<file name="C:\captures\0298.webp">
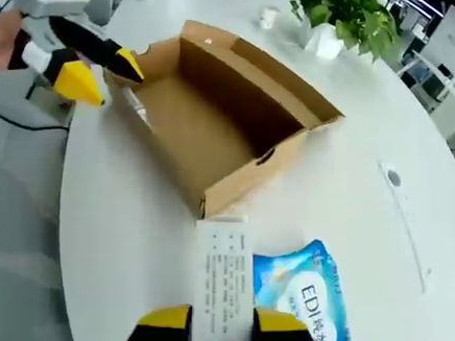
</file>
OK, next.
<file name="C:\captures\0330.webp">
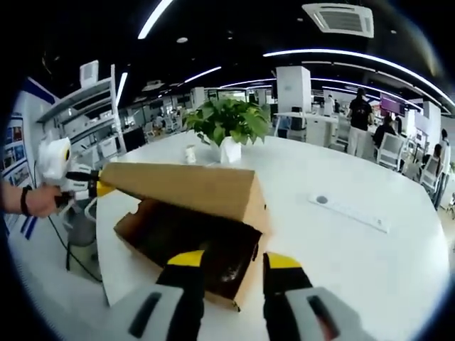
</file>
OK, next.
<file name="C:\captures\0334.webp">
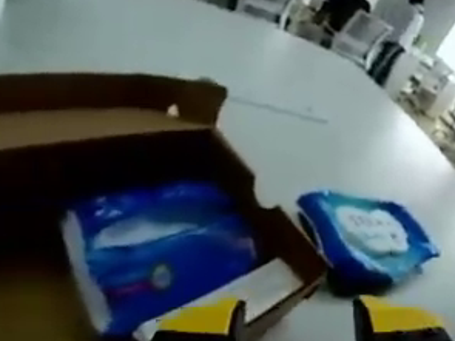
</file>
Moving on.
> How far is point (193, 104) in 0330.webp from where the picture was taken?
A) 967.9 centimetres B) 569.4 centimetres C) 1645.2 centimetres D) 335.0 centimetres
B
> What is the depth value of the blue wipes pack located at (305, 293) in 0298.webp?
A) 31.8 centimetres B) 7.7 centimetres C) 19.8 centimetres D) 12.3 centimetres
C
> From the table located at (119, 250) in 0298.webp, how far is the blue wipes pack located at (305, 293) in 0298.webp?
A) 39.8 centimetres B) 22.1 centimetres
B
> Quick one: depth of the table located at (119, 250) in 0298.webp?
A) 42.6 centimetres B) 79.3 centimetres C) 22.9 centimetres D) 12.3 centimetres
C
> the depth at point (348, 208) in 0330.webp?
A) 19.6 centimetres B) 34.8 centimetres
B
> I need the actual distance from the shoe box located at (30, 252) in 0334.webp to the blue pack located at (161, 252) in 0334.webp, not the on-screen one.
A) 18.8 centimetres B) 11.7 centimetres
B
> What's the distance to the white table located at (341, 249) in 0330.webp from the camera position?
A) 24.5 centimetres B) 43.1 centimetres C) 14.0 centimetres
A
